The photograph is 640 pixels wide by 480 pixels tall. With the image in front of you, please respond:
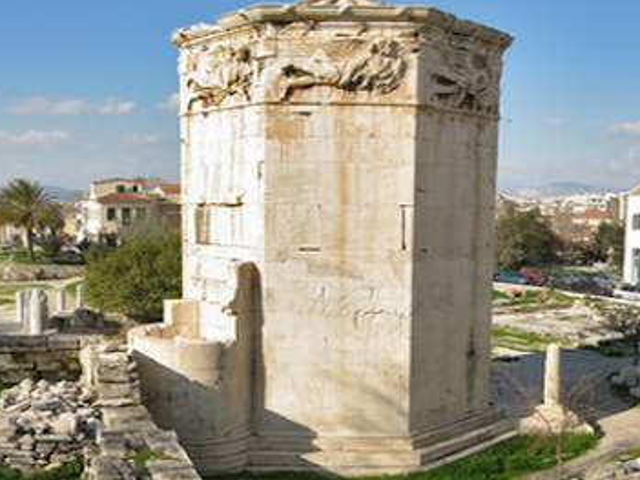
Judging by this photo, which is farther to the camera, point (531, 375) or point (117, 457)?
point (531, 375)

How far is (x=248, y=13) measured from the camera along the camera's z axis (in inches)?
442

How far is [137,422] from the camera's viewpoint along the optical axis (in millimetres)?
9331

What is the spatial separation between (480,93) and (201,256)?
15.0ft

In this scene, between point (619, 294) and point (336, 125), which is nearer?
point (336, 125)

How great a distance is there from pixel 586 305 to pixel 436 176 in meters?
26.9

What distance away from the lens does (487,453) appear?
1224 centimetres

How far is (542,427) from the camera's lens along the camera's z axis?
13205mm

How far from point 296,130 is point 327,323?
2550 millimetres

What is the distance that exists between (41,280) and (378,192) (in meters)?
34.9

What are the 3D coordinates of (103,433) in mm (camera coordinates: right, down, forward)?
(-2072, 1845, 8110)

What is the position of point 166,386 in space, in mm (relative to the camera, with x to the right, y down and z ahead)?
(-1985, 1890, 11083)

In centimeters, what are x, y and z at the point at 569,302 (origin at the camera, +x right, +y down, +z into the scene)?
(1077, 270, 3819)

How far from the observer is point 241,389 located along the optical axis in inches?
451

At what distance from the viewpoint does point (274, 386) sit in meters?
11.5

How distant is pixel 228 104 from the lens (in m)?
11.7

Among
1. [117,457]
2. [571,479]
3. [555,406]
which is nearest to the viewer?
[117,457]

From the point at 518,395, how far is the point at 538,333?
15.4 metres

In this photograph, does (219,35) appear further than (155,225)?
No

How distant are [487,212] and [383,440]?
3.82 m

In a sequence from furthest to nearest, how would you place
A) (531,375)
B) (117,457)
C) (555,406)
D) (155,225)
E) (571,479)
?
1. (155,225)
2. (531,375)
3. (555,406)
4. (571,479)
5. (117,457)

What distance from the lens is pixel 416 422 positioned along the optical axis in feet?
38.5

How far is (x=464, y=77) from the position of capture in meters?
12.2
